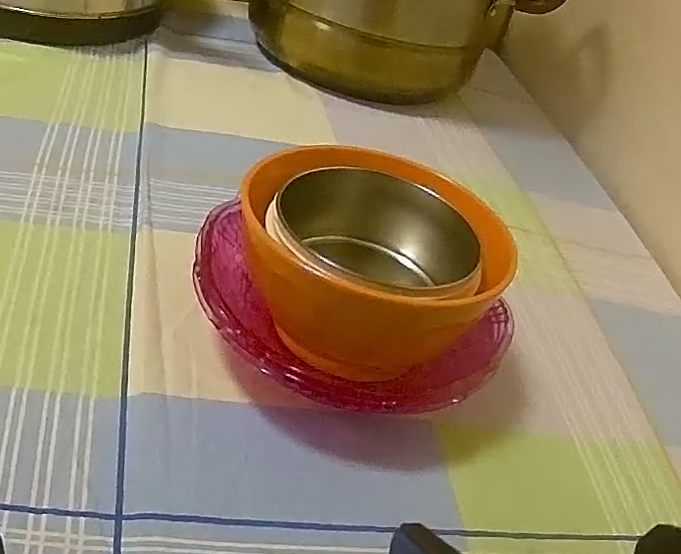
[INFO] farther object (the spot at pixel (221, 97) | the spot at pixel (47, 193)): The spot at pixel (221, 97)
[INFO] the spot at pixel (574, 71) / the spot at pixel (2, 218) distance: 64.7 centimetres
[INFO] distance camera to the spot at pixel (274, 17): 71.1 centimetres
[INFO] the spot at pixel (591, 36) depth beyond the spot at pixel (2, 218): 33.4 centimetres
